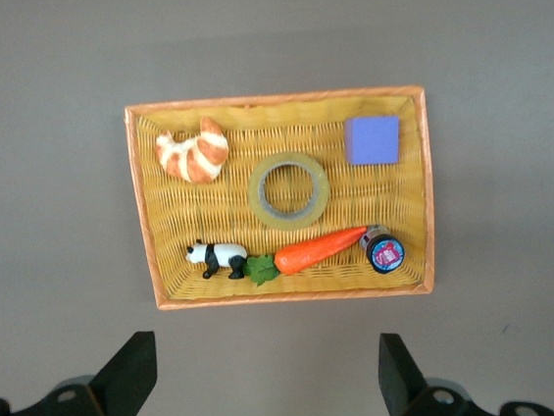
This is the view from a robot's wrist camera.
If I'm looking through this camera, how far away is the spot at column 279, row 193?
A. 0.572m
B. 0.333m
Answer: A
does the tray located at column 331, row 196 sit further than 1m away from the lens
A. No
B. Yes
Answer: A
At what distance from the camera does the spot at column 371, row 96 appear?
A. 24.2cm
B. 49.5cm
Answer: B
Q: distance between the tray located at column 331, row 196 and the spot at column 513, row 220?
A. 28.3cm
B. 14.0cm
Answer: A
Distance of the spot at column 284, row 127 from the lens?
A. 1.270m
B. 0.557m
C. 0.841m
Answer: B
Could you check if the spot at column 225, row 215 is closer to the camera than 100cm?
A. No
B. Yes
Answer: B
